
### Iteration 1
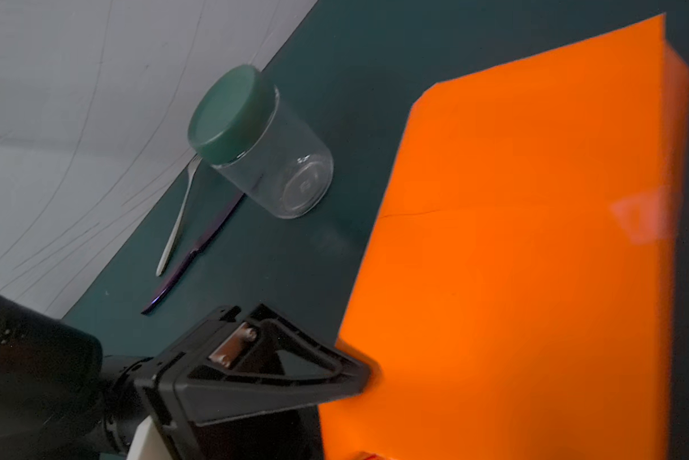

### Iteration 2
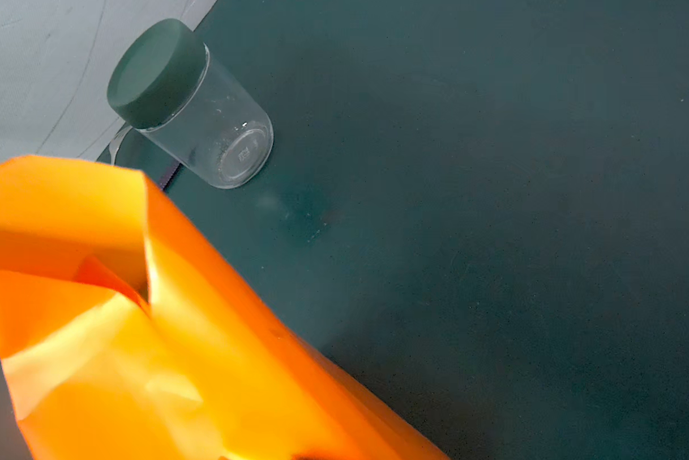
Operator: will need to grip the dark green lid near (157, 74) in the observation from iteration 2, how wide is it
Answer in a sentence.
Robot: I'd put it at 81 millimetres.
